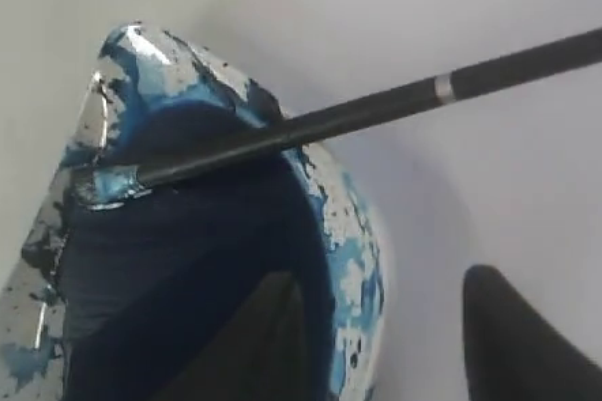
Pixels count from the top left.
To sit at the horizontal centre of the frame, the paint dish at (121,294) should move right.
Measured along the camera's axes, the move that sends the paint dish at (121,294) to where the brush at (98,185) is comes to 0.7 inches left, 2.1 inches up and 0.7 inches forward.
